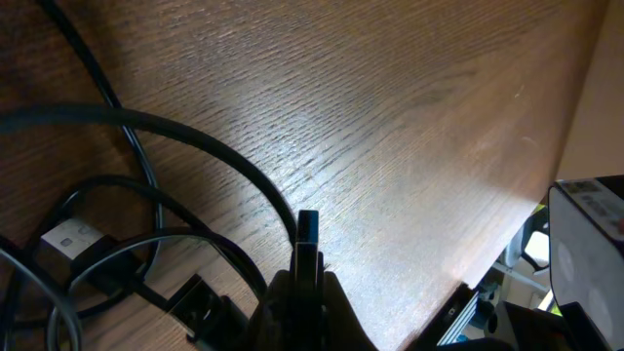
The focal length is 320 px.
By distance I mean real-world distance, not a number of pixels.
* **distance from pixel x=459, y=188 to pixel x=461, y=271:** 16 cm
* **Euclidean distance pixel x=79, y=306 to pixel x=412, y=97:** 21 cm
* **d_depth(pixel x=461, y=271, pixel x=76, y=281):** 32 cm
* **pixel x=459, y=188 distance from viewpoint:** 32 cm
